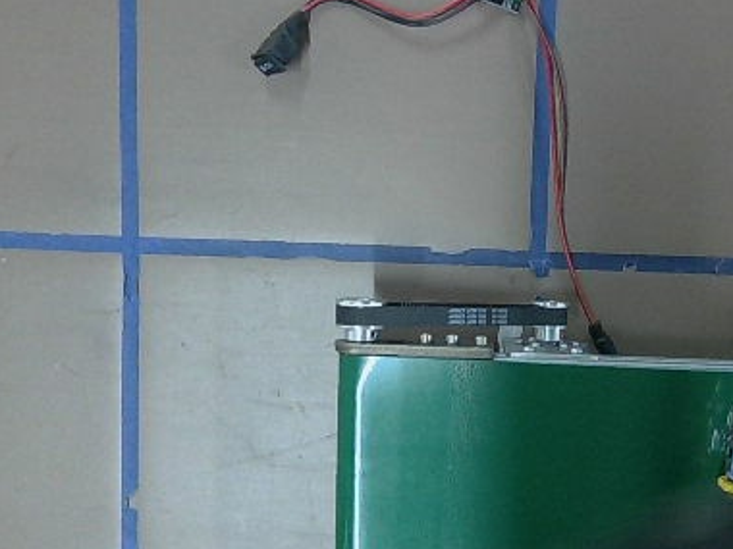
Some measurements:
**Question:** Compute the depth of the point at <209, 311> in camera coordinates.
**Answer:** Approx. 0.541 m

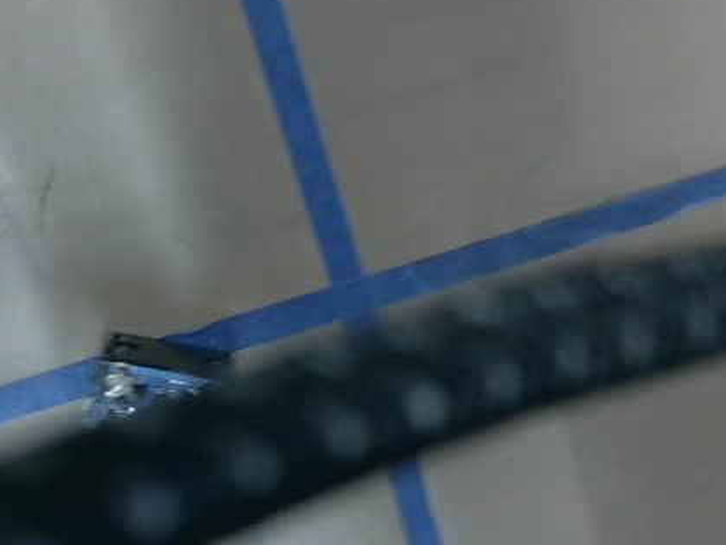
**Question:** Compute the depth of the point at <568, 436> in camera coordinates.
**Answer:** Approx. 0.247 m

